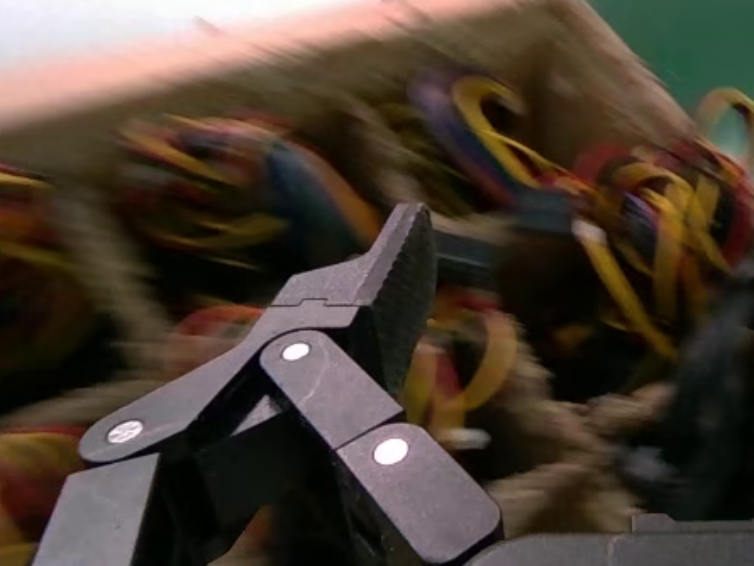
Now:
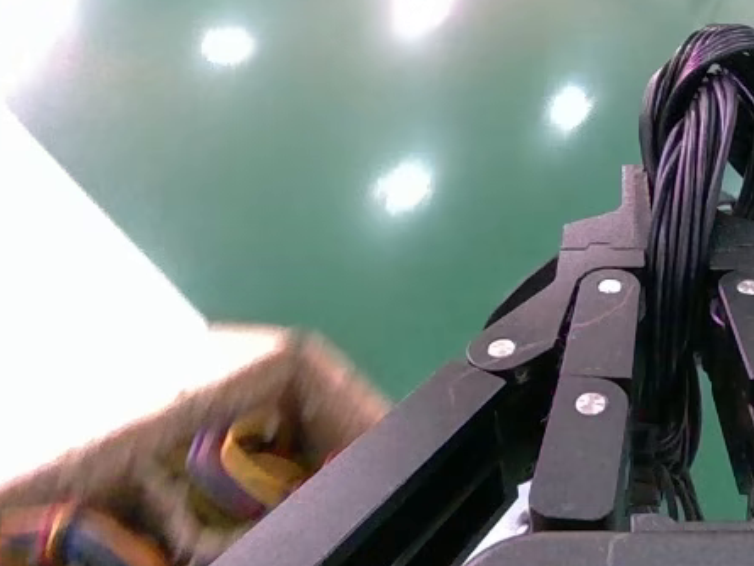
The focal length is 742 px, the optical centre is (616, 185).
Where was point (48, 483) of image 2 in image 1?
[229, 90]
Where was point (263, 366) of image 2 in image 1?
[520, 13]
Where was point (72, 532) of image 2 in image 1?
[264, 152]
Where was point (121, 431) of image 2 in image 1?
[330, 42]
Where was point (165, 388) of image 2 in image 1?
[386, 8]
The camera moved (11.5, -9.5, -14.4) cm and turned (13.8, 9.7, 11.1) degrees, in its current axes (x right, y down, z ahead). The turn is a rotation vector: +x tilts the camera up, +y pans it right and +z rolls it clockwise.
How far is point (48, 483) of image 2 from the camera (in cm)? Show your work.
In image 1: (229, 90)
Lens distortion: too large to triangulate
Depth ≈ 36.3 cm
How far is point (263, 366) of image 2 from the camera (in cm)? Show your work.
In image 1: (520, 13)
Lens distortion: small
With the camera's turn undone = (520, 13) rotated by (-13.8, -9.7, -11.1) degrees = (377, 225)
Shift in y = 225 - 366 = -141 px
Pixels from centre = 225 - 185 = 40 px
Depth = (focal length × move down - pixels from centre × move ahead) / shift = (742 × (-9.5) - 40 × (-14.4)) / (-141) = (-7049 - (-576)) / (-141) = -6473 / (-141) = 45.9 cm
